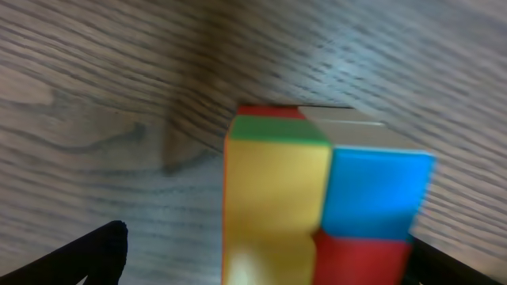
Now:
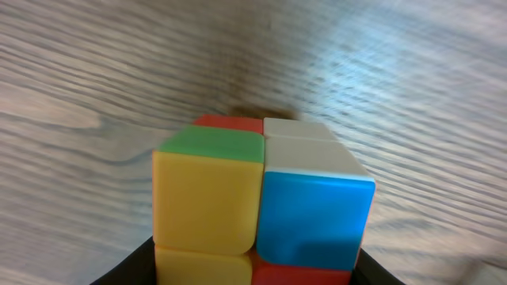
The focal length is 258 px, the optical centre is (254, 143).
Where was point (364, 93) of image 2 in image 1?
[376, 85]
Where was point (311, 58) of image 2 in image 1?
[319, 39]
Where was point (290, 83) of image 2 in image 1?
[291, 67]
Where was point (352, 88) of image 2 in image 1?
[363, 78]
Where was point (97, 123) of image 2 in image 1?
[47, 99]
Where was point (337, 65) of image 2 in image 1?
[349, 50]
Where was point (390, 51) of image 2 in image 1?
[411, 39]
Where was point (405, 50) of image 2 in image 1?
[429, 39]
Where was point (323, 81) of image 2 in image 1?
[330, 67]
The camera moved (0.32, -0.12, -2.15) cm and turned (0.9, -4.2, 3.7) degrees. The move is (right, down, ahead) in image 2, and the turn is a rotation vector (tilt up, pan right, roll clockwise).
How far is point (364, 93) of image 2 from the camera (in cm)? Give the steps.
In image 1: (376, 85)
Lens distortion: small
With the camera's turn undone = (376, 85) rotated by (-0.9, 4.2, -3.7) degrees = (395, 78)
Disparity in x = 395 - 364 = 31 px
Pixels from centre = 395 - 254 = 141 px
Depth = (focal length * move right - pixels from centre * move ahead) / disparity = (258 * 0.32 - 141 * (-2.15)) / 31 = (82.56 - (-303.15)) / 31 = 385.71 / 31 = 12.4 cm
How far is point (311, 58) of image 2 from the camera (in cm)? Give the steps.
In image 1: (319, 39)
Lens distortion: small
With the camera's turn undone = (319, 39) rotated by (-0.9, 4.2, -3.7) degrees = (332, 37)
Disparity in x = 332 - 311 = 21 px
Pixels from centre = 332 - 254 = 78 px
Depth = (focal length * move right - pixels from centre * move ahead) / disparity = (258 * 0.32 - 78 * (-2.15)) / 21 = (82.56 - (-167.7)) / 21 = 250.26 / 21 = 11.9 cm
